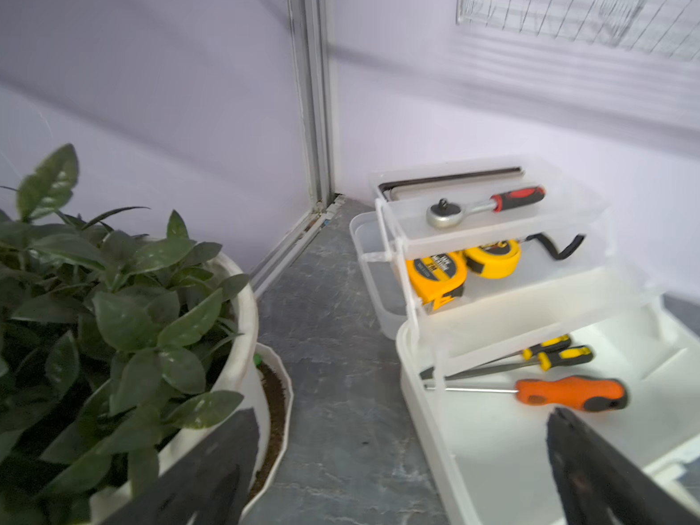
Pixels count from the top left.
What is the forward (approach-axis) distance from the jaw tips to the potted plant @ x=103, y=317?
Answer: 22 millimetres
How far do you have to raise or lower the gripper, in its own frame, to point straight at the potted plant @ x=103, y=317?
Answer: up 24 millimetres
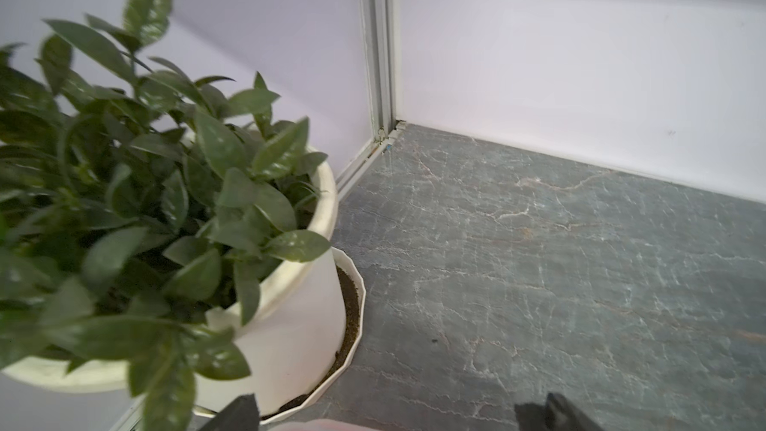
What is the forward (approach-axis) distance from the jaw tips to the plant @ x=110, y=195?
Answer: 31 millimetres
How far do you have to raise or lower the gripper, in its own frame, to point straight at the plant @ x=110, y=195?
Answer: up 60 millimetres
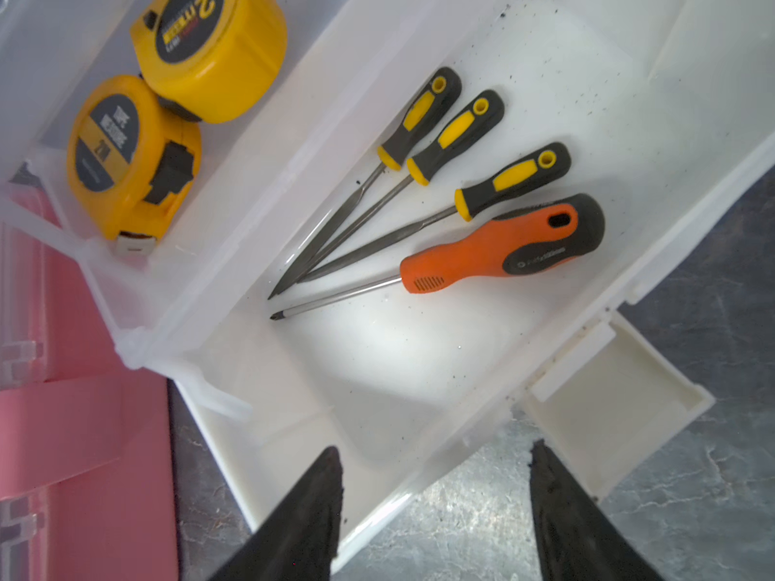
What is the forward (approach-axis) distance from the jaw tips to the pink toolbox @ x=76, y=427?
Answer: 64 millimetres
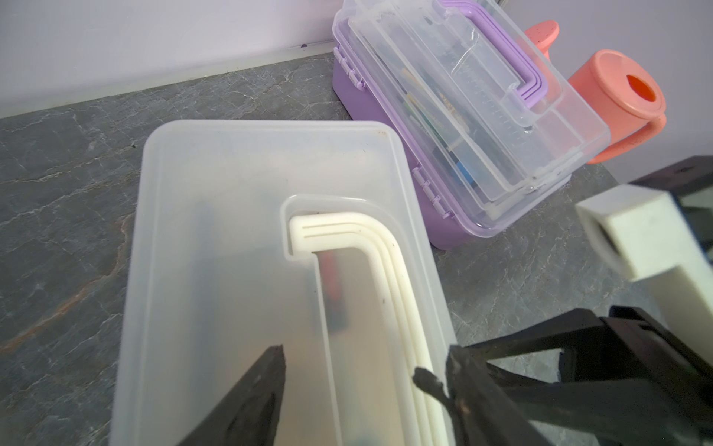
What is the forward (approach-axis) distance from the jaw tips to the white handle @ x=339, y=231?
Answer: 47 millimetres
